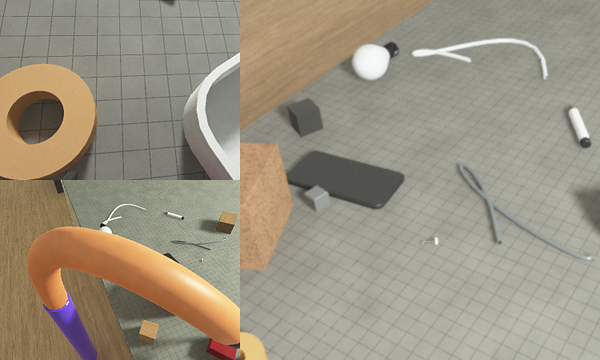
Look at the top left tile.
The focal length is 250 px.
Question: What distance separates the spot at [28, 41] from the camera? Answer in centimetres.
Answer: 20.2 centimetres.

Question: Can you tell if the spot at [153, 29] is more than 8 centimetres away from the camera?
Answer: Yes.

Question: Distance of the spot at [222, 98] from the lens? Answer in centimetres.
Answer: 18.1 centimetres.

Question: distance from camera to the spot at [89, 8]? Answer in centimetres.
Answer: 21.0 centimetres.

